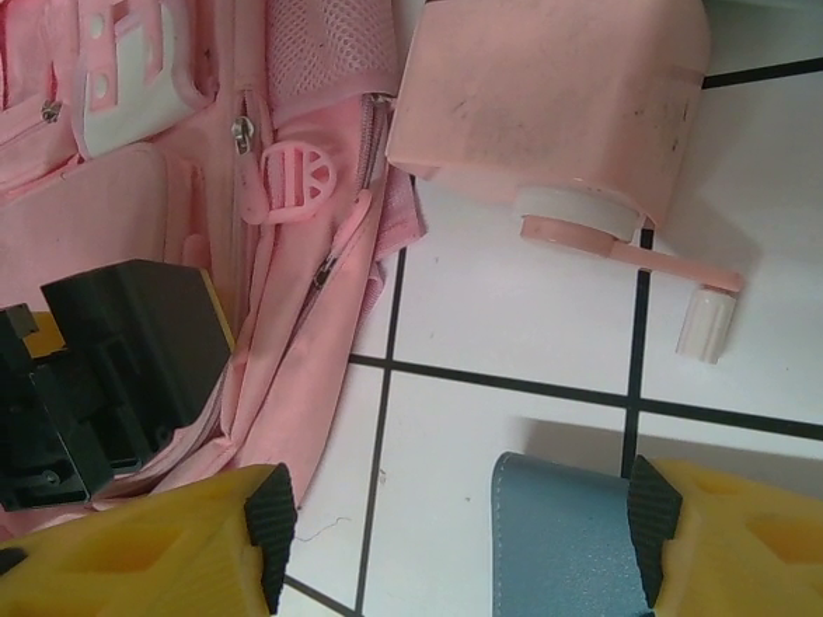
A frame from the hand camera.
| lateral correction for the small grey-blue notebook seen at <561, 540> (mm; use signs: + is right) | 30 |
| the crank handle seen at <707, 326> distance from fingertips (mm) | 101 |
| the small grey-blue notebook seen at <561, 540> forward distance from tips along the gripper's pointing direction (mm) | 40 |
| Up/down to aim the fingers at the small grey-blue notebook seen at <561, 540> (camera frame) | down |
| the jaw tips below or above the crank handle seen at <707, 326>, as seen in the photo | below |
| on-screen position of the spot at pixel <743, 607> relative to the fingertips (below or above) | below |
